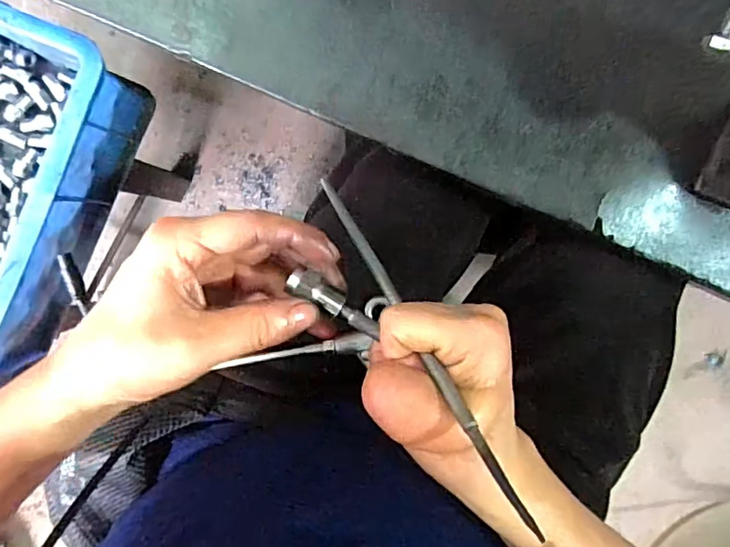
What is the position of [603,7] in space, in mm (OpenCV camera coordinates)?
(142, -157, 306)

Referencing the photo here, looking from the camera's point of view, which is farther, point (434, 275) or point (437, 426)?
point (434, 275)

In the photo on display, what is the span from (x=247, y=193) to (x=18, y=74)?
1.349 feet

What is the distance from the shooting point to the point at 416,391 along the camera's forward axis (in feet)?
0.736

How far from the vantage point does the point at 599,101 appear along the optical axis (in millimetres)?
310

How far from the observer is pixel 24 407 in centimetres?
23.7

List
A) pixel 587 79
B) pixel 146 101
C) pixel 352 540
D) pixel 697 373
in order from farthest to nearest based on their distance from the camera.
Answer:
pixel 697 373 → pixel 146 101 → pixel 587 79 → pixel 352 540

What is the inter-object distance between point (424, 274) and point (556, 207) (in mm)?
126

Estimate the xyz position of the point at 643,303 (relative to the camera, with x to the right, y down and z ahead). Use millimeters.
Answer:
(189, 19, 366)

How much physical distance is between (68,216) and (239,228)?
30.1 centimetres

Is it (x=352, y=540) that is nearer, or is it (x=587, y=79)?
(x=352, y=540)

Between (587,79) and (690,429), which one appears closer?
(587,79)

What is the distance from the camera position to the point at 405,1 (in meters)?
0.304

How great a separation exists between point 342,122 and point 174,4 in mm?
120

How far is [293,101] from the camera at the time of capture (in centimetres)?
31.3

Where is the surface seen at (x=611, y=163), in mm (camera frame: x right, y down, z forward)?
(145, -65, 312)

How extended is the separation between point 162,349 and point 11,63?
439 mm

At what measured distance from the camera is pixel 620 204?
31.6 centimetres

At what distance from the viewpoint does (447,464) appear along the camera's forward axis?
238mm

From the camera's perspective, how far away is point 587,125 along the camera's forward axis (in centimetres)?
31.1

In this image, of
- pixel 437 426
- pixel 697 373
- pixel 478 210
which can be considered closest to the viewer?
pixel 437 426

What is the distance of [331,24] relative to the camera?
30.8 cm

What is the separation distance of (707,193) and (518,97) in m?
0.125
